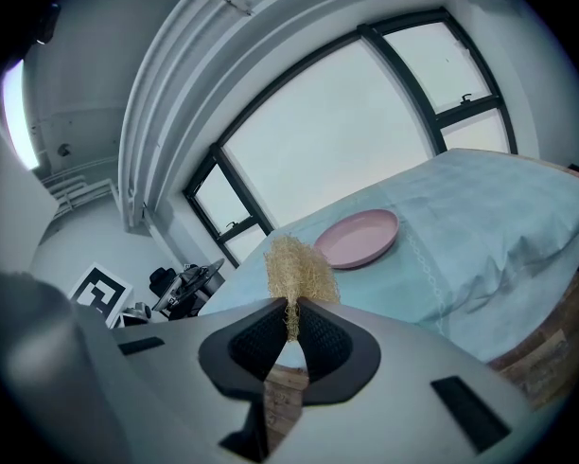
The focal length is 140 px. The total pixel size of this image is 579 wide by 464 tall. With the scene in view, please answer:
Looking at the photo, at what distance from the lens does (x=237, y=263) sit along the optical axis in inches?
81.70

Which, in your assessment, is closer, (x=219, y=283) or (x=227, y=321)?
(x=227, y=321)

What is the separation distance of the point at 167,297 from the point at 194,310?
1248mm

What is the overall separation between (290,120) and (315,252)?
1.212 m

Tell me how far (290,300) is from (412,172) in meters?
0.860

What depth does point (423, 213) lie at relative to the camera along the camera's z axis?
0.960ft

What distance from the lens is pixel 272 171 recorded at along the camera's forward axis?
1.225 metres

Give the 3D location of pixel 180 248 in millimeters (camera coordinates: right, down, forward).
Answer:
(-1783, 279, 2010)

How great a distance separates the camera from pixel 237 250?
1.935m

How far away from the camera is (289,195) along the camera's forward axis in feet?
4.214

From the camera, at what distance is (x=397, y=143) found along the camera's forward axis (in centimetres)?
76.1

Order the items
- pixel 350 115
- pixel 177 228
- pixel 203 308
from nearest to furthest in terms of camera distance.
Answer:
pixel 203 308 → pixel 350 115 → pixel 177 228

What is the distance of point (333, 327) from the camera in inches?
2.59

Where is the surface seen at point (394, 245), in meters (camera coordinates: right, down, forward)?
(0.238, 0.032, 0.278)

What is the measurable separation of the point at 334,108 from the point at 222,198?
4.729 feet

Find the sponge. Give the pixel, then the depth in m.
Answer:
(298,268), 0.115 m

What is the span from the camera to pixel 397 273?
8.63 inches
